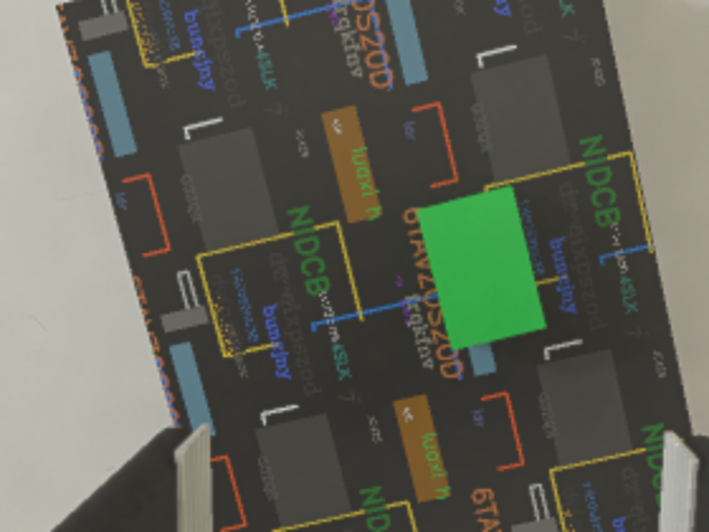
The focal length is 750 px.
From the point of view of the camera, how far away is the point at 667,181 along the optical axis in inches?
9.02

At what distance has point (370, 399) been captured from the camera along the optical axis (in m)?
0.182

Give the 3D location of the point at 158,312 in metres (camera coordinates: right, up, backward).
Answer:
(-0.047, -0.011, -0.187)

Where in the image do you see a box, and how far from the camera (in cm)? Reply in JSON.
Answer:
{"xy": [327, 295], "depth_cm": 18.1}

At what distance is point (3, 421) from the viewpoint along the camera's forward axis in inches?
10.47

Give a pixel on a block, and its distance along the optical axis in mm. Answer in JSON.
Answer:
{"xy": [482, 267], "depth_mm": 163}

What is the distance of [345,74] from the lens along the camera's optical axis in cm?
17.6

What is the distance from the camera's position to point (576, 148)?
0.170 metres

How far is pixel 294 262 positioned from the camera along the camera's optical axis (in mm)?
182

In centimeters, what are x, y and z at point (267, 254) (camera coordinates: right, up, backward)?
(-2.0, 0.3, -18.2)

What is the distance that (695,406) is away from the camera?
0.769 ft

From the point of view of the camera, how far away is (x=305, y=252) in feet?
0.594
